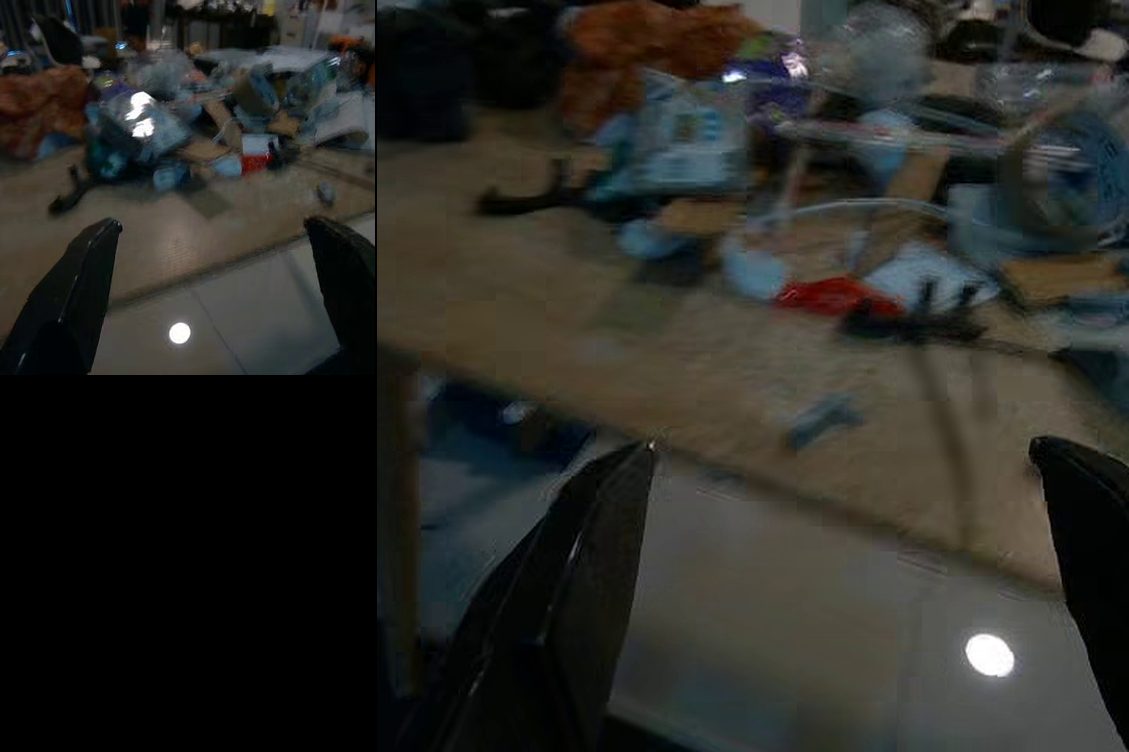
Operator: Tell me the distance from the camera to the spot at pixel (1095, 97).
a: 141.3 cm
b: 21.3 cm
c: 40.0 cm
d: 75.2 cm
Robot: c
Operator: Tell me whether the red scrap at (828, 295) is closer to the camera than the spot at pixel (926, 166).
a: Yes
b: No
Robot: a
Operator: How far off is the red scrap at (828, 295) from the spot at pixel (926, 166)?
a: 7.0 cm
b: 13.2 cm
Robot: b
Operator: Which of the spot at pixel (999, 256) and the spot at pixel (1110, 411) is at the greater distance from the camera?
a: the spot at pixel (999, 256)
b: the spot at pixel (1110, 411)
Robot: a
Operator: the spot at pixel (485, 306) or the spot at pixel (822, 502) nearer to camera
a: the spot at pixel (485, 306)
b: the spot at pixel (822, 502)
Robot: b
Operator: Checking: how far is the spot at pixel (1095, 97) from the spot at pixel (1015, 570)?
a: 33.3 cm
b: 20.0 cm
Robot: a
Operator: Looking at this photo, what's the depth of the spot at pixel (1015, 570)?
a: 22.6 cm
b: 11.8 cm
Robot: a
